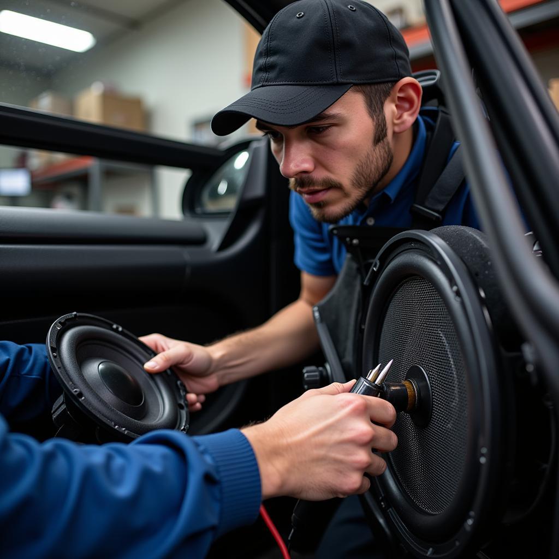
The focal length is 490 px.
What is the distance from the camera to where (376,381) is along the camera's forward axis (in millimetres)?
567

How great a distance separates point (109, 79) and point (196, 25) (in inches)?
30.6

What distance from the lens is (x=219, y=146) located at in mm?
1421

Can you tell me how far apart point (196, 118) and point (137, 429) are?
348cm

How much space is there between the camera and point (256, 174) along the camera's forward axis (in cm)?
118

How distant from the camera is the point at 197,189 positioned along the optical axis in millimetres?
1405

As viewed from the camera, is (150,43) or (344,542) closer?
(344,542)

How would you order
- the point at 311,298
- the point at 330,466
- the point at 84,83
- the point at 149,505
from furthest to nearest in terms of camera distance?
the point at 84,83 > the point at 311,298 > the point at 330,466 > the point at 149,505

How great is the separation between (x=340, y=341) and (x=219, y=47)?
3193 mm

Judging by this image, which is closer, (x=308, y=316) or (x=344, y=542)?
(x=344, y=542)

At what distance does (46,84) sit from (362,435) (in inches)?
42.8

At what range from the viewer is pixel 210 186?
1.38 metres

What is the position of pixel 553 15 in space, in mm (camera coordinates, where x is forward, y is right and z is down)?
(1361, 760, -734)

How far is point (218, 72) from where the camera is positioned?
3549mm

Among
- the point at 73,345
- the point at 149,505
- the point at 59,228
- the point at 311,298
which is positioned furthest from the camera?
the point at 311,298

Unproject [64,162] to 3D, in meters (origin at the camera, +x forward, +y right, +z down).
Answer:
(4.02, -1.76, -0.96)

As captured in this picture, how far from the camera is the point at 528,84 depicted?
15.8 inches

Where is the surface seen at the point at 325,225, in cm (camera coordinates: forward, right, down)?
(102, 9, -11)

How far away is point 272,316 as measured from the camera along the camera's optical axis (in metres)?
1.23

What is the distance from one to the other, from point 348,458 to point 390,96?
23.3 inches

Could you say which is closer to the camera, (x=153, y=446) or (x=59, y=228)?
(x=153, y=446)

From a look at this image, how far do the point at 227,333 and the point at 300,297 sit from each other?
8.0 inches

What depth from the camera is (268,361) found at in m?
1.03
